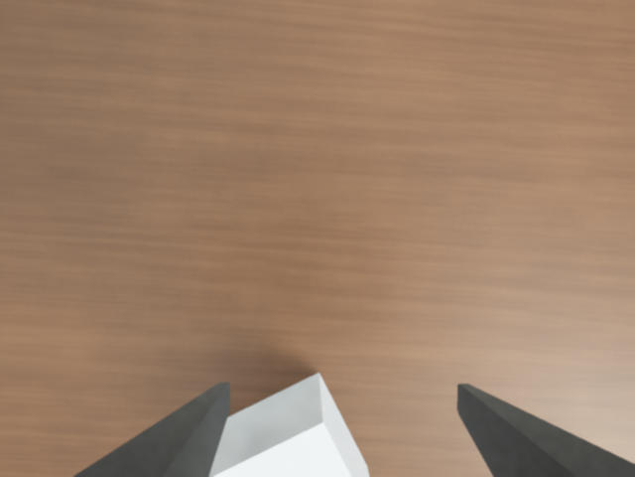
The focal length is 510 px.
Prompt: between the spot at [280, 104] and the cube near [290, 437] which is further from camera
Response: The spot at [280, 104]

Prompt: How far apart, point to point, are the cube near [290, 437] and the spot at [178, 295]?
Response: Around 0.064 m

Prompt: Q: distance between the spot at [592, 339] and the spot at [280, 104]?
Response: Around 0.137 m

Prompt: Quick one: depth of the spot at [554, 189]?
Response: Around 0.174 m

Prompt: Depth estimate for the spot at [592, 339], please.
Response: Around 0.180 m

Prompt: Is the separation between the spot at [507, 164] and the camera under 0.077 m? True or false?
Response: False

